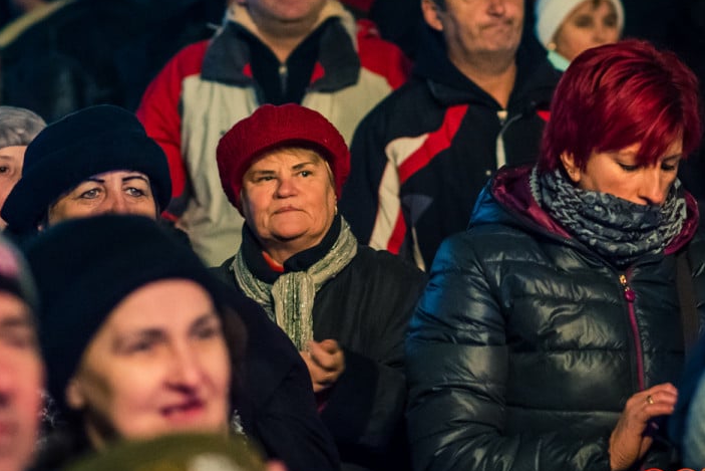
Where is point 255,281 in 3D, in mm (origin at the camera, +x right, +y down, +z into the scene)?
(-340, 161, 11302)

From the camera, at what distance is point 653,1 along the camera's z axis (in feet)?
59.3

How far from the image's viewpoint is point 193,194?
579 inches

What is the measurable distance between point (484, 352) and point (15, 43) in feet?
28.3

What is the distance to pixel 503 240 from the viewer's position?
383 inches

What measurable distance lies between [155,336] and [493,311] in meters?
2.94

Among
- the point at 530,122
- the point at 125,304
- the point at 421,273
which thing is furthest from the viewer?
the point at 530,122

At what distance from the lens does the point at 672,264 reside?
980 centimetres

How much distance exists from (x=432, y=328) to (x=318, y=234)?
1782 mm

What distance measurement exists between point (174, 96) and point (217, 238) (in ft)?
3.04

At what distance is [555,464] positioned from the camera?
9.15m

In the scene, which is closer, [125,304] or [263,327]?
[125,304]

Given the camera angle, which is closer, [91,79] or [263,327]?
[263,327]

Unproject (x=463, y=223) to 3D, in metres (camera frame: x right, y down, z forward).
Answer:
(0.46, -0.05, 13.45)

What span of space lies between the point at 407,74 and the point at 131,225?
809 cm

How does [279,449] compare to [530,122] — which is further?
[530,122]

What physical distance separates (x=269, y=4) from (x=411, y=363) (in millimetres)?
5538

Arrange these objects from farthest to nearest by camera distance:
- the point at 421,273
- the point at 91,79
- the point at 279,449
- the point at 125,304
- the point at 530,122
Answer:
the point at 91,79
the point at 530,122
the point at 421,273
the point at 279,449
the point at 125,304

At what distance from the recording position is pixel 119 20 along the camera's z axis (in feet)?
58.4

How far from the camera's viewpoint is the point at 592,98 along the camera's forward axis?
32.2ft

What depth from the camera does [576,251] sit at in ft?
31.7

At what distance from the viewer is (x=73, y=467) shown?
5696 mm

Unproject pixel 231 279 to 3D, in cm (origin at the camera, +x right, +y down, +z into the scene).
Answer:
(-43, 16, 1147)
